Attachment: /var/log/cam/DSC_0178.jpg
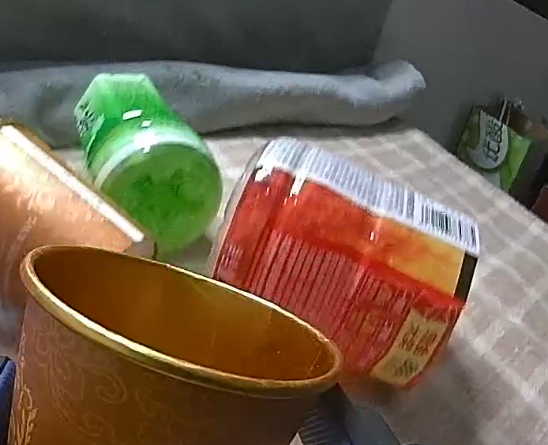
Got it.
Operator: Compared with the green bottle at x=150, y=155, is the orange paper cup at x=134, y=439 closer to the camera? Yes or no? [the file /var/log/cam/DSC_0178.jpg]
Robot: yes
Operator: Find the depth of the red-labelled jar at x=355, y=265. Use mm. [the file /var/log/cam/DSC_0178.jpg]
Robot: 171 mm
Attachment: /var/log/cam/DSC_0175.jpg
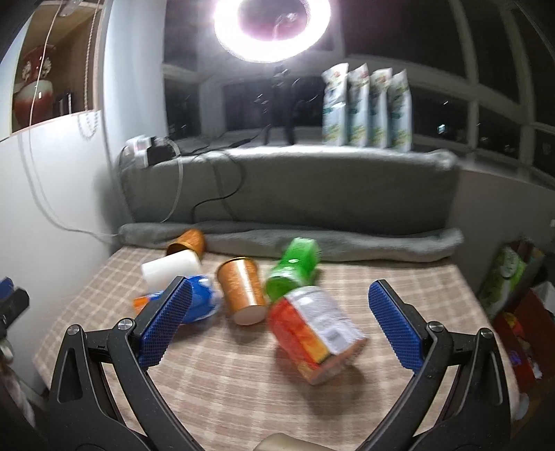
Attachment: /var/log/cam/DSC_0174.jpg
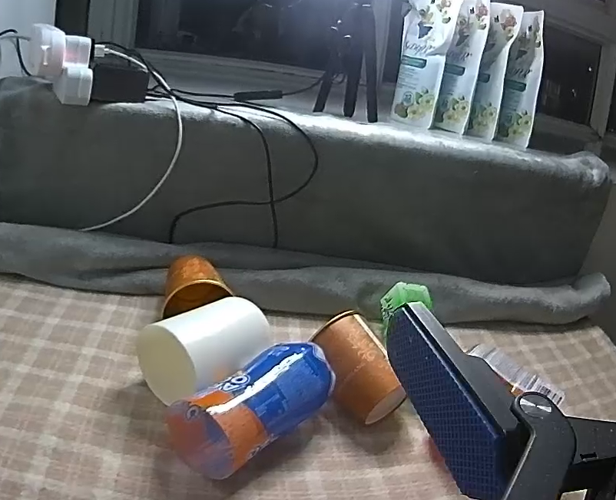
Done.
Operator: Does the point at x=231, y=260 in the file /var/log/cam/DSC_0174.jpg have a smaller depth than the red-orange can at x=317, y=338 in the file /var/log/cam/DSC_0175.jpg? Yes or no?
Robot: no
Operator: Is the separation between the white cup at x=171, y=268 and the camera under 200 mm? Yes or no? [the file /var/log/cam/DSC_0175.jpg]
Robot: no
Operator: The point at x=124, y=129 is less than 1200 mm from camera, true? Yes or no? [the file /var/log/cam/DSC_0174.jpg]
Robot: yes
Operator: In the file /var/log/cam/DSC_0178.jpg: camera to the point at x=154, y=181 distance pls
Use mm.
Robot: 216 mm
